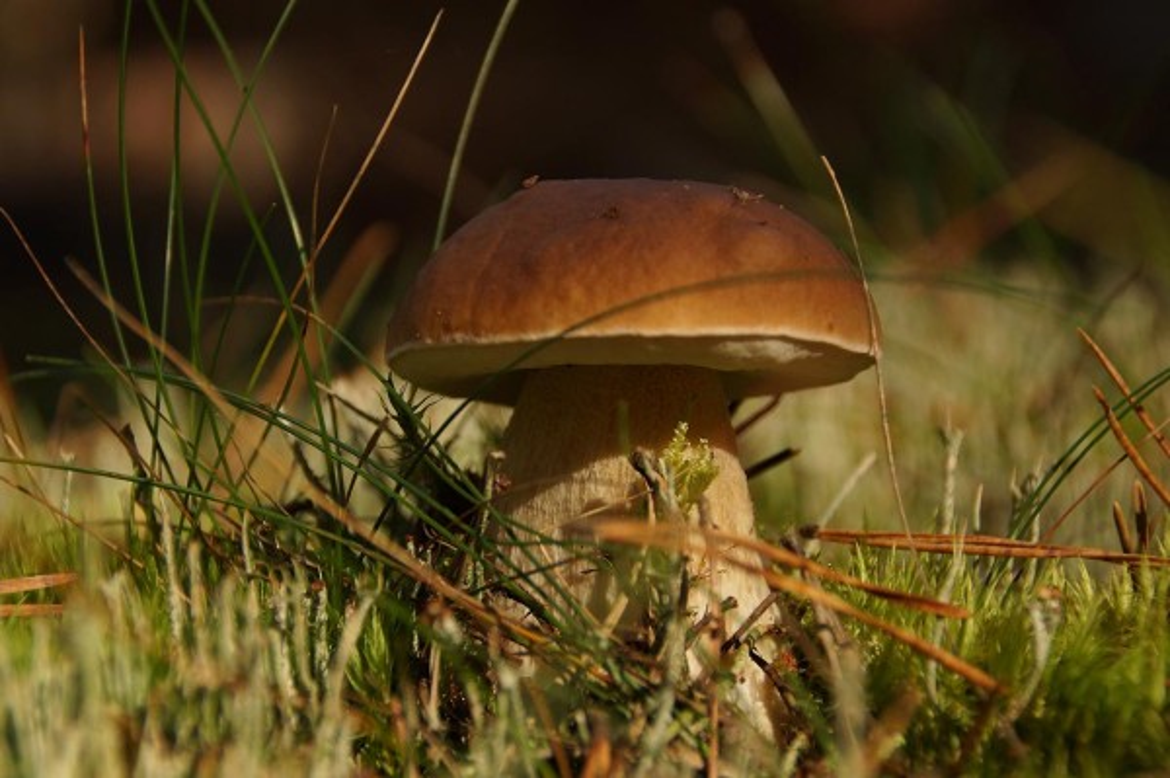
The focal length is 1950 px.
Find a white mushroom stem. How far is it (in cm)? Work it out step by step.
Position in the image: (605, 484)
Edges: (543, 371), (773, 718)
Size in pixels = sqrt((773 - 543)^2 + (718 - 371)^2) = 416 px
Actual size: about 7.1 cm
Depth = focal length * actual size / size in pixels = 1950 * 7.1 / 416 = 33.3 cm
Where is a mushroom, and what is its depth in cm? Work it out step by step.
Position in the image: (630, 359)
Edges: (545, 184), (775, 702)
Size in pixels = sqrt((775 - 545)^2 + (702 - 184)^2) = 567 px
Actual size: about 9.1 cm
Depth = focal length * actual size / size in pixels = 1950 * 9.1 / 567 = 31.3 cm
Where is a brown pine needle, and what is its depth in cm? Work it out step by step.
Position in the image: (761, 546)
Edges: (566, 527), (968, 613)
Size in pixels = sqrt((968 - 566)^2 + (613 - 527)^2) = 411 px
Actual size: about 5.7 cm
Depth = focal length * actual size / size in pixels = 1950 * 5.7 / 411 = 27.0 cm
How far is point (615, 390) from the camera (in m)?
0.335
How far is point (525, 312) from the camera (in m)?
0.301
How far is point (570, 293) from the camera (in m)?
0.300
